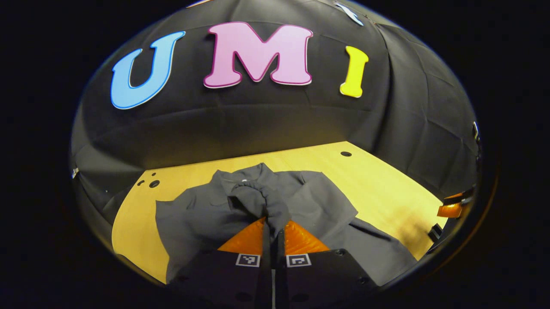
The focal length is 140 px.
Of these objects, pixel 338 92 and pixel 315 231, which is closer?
pixel 315 231

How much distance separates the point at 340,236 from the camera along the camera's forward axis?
0.217 m

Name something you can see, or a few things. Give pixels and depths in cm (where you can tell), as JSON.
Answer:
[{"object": "yellow wooden table", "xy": [386, 189], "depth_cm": 34.7}, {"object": "bunched sleeve", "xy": [258, 197]}, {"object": "dark grey button shirt", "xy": [202, 214]}]

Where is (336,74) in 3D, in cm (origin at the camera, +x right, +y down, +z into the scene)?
(24.9, -37.4, 41.2)

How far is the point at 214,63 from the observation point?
0.290 metres

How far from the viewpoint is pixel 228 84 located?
0.349 meters

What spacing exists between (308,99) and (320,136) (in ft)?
0.699

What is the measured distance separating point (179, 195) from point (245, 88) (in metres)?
0.428

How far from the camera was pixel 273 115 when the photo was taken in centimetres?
47.2

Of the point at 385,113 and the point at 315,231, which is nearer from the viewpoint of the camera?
the point at 315,231

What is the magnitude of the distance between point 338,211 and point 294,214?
10.5 centimetres

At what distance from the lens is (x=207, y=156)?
0.521 metres

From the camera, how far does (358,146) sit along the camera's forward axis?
0.696 metres

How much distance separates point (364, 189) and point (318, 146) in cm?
33.7

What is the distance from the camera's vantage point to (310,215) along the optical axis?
0.281 meters

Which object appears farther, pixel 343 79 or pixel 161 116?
pixel 343 79

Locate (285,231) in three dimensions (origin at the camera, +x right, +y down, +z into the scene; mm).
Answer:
(10, 74, 105)

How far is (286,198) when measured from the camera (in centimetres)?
33.2
